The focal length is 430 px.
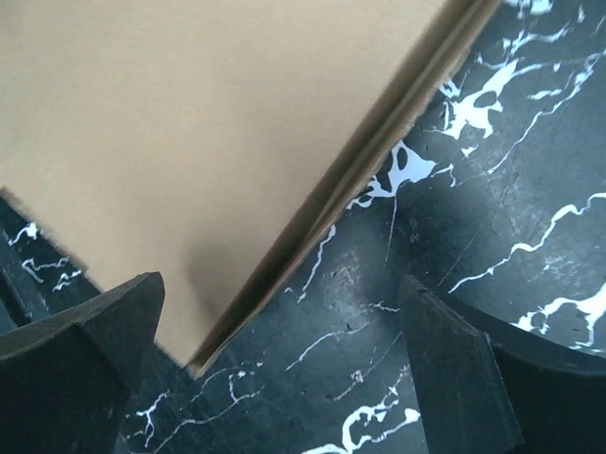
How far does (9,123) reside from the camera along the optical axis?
187 millimetres

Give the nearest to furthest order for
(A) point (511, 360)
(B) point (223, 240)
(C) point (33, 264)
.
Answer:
(A) point (511, 360) → (B) point (223, 240) → (C) point (33, 264)

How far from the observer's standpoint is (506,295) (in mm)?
191

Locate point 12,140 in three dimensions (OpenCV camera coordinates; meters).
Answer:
(-0.130, -0.039, 0.188)

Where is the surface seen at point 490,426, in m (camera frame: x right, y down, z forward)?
(0.036, 0.038, 0.080)

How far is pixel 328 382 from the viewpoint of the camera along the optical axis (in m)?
0.222

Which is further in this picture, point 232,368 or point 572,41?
point 232,368

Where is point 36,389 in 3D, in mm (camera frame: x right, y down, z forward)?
(-49, 30, 76)

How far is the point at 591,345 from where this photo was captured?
183mm

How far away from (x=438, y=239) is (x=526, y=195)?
42 mm

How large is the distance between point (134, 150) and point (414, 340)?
12.7 centimetres

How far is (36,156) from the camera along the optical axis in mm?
184

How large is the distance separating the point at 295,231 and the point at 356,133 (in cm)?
4.1

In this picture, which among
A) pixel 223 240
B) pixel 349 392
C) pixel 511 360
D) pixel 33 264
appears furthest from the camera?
pixel 33 264

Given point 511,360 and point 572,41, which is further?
point 572,41

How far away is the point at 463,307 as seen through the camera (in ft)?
0.355

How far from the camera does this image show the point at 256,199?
0.509 ft

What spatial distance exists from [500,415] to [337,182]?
3.66 inches

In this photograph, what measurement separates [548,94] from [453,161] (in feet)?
0.150

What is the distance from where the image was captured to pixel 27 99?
182 millimetres

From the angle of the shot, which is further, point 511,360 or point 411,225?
point 411,225

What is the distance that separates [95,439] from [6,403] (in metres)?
0.036

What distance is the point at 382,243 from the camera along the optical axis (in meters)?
0.205
